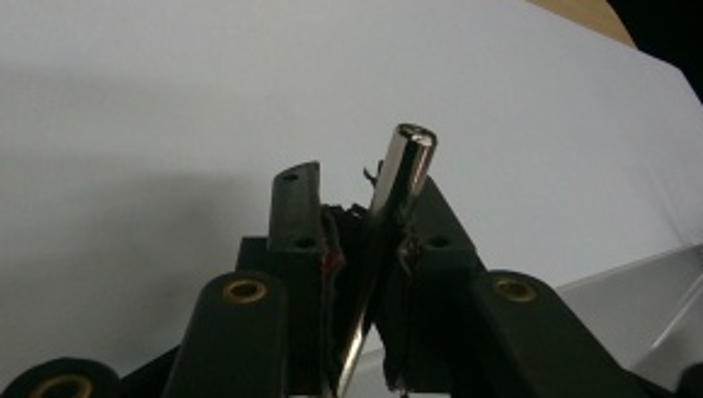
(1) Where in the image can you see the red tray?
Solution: Not visible
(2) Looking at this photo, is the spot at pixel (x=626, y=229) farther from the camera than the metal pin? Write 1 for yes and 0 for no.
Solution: 1
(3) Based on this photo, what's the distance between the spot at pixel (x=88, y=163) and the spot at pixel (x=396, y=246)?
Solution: 2.6 inches
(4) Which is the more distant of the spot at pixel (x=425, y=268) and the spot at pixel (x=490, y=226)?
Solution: The spot at pixel (x=490, y=226)
